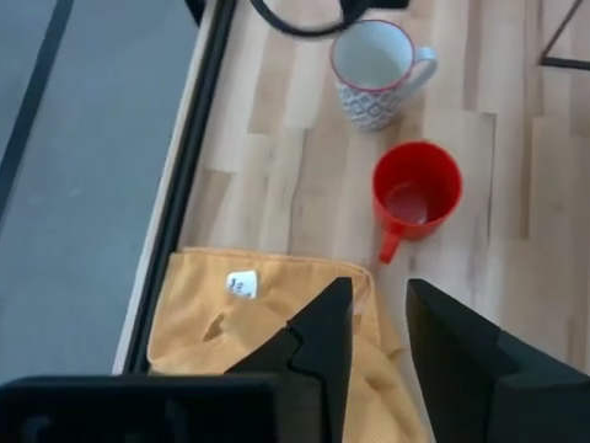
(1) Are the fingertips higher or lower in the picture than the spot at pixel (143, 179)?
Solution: Lower.
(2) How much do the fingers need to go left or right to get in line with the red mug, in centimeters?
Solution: Right: 7.1 cm.
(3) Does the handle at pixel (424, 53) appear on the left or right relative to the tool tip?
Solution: Right.
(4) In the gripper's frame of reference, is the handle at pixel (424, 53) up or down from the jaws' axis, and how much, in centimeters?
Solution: Up: 8.3 cm.
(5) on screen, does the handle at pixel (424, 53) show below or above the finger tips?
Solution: Above.
